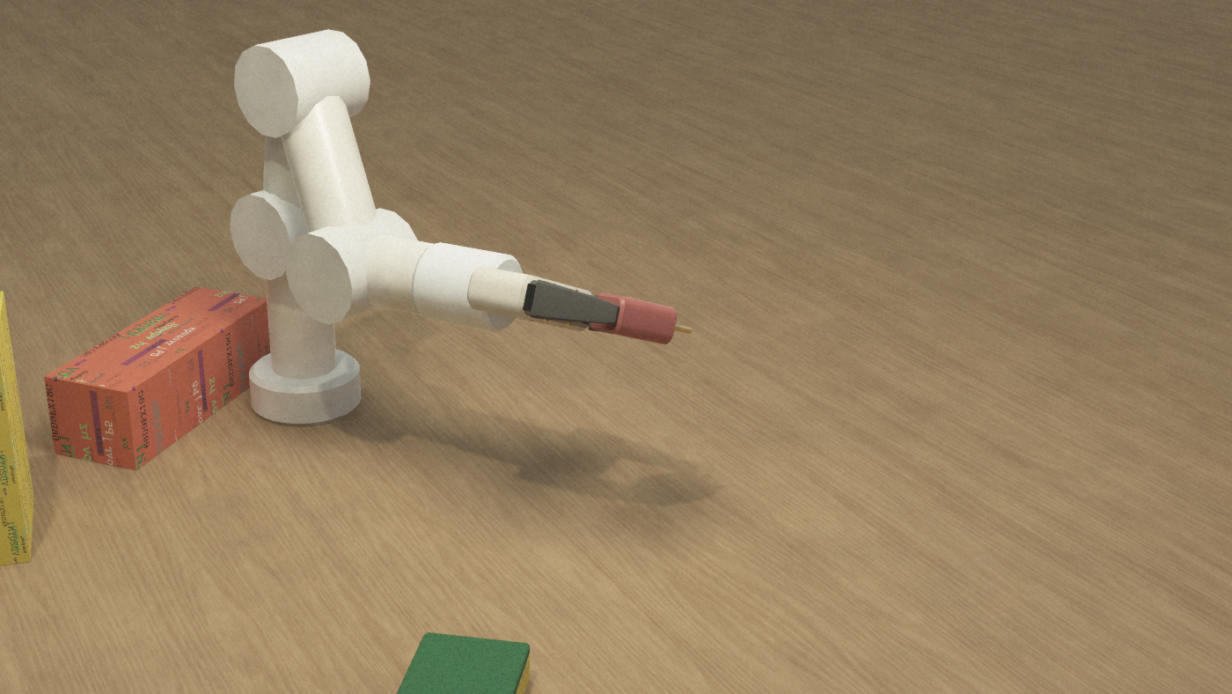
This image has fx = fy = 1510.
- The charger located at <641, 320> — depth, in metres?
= 0.998
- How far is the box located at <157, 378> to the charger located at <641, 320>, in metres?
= 0.404
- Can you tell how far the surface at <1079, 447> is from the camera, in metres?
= 1.224
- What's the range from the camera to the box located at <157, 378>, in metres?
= 1.156
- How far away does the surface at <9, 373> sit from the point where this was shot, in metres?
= 1.021
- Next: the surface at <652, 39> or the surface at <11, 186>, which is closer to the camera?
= surface at <11, 186>
